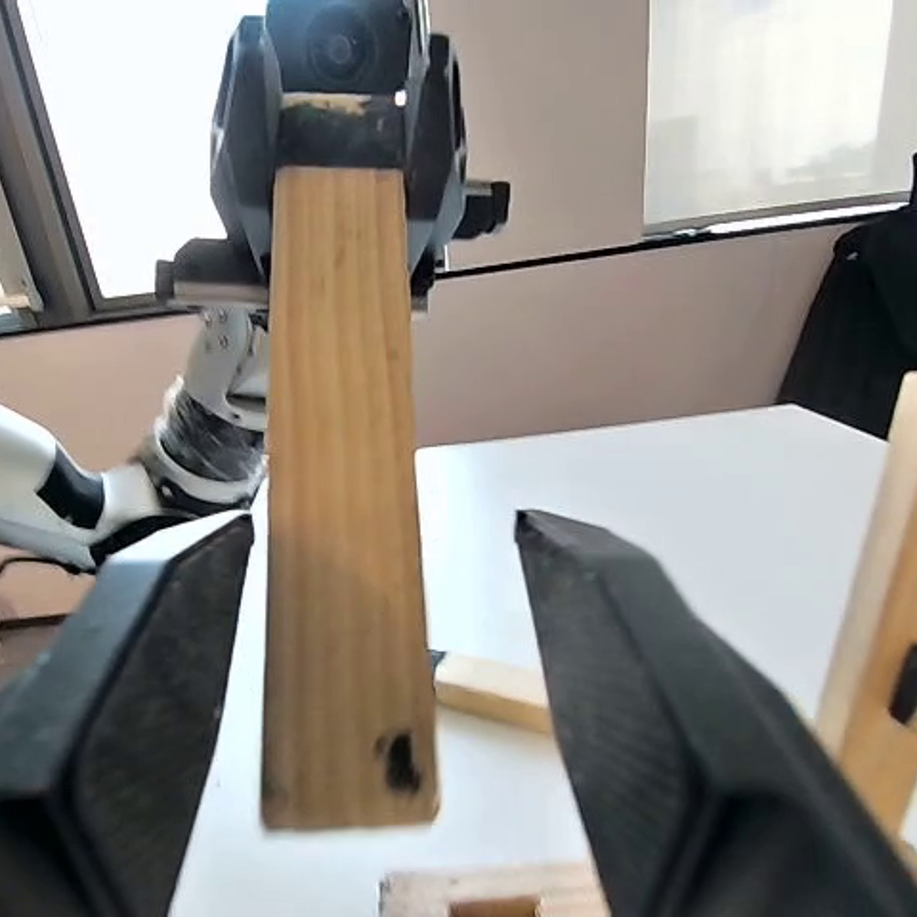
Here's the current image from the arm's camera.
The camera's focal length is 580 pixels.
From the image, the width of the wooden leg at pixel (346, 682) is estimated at three centimetres.
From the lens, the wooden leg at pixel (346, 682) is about ten centimetres away.
